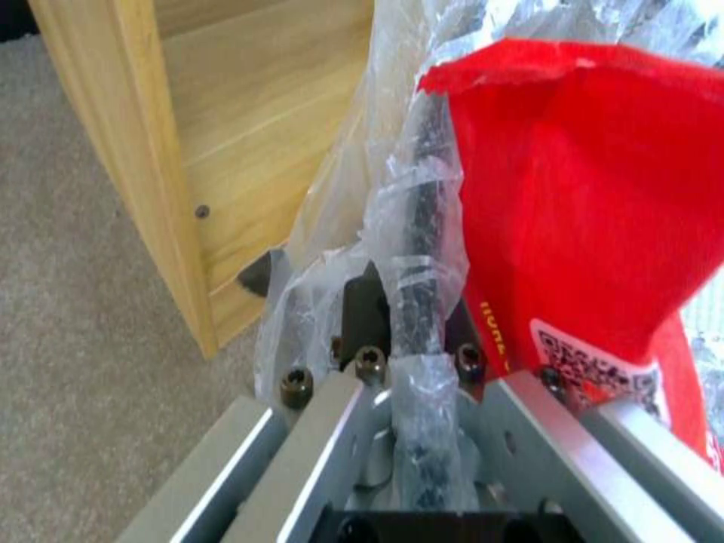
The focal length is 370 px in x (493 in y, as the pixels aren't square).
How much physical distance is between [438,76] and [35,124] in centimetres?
61.0

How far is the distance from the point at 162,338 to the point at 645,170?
1.408 feet

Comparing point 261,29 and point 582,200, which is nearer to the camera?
point 582,200

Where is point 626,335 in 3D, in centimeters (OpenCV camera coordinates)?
(6.4, 1.1, 8.8)

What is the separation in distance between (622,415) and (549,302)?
27mm

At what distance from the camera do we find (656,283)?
8.0cm

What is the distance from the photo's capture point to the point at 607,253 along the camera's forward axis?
84mm

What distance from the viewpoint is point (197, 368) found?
393 mm

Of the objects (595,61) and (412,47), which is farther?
(412,47)

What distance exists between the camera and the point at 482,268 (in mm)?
108

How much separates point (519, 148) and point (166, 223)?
260 mm

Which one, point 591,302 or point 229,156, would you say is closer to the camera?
point 591,302

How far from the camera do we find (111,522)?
322 millimetres

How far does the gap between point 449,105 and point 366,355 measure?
55 millimetres

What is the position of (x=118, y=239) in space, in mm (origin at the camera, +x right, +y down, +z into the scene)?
(-291, -31, 439)

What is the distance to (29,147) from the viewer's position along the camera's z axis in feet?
1.543

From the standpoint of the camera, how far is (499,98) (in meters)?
0.089

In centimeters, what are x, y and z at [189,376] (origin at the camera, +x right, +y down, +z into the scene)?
(-18.1, 8.1, 38.8)

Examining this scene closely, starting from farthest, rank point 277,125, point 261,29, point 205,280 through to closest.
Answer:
1. point 261,29
2. point 277,125
3. point 205,280

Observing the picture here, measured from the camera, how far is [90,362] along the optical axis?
374mm

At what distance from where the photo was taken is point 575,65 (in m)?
0.075

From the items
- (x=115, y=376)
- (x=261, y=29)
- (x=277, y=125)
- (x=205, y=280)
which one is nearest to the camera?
(x=205, y=280)

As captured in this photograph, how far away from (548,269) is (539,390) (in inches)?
0.99
